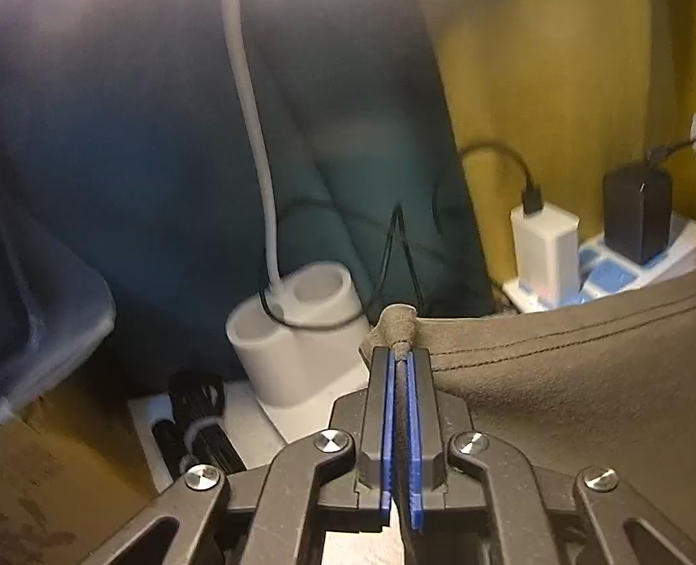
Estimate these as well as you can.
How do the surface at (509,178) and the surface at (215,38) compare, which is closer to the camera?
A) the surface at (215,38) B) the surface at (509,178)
A)
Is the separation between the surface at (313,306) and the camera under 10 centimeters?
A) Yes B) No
B)
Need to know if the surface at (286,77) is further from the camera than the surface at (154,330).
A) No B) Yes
A)
